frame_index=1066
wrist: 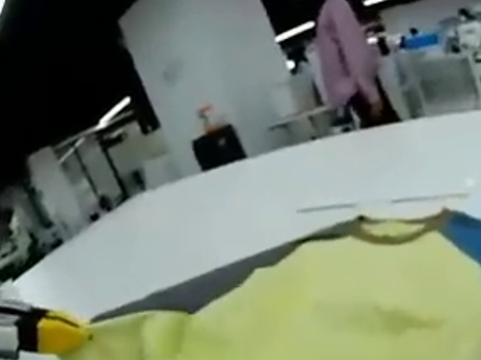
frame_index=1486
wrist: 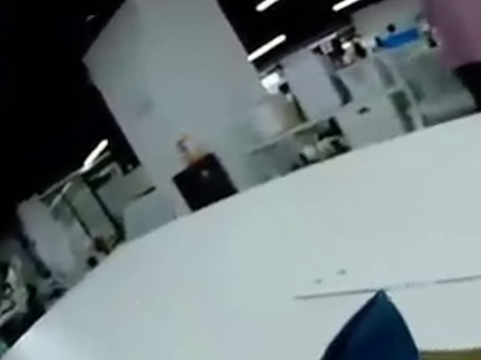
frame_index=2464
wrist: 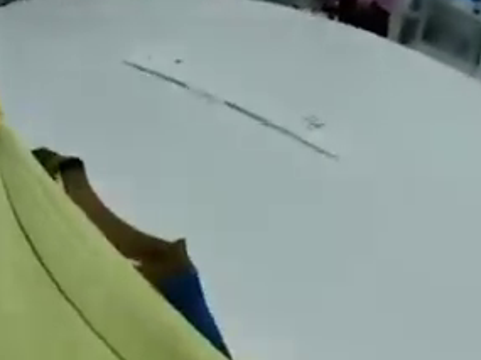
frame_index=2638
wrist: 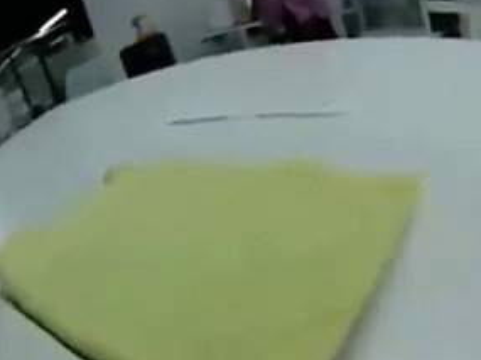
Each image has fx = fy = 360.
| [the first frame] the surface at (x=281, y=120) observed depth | 9.2 ft. |
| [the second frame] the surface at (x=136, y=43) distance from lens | 9.5 ft. |
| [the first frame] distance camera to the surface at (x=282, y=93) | 9.0 ft. |
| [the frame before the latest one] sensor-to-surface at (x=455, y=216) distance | 0.7 ft. |
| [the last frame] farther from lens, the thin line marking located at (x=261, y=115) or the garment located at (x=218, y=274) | The thin line marking. |
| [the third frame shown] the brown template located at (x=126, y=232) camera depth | 0.6 ft. |
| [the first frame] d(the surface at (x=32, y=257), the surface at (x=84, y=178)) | 4.9 ft. |
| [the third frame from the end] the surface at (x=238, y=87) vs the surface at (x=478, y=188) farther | The surface at (x=238, y=87). |
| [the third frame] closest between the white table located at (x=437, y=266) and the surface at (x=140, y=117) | The white table located at (x=437, y=266). |
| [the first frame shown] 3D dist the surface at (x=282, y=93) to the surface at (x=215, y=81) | 1.9 ft. |
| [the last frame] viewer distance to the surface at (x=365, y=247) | 0.6 ft. |
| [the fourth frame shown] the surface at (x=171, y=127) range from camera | 1.8 ft. |
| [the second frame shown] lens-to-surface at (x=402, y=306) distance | 0.9 ft. |
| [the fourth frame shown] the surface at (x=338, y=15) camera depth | 7.1 ft. |
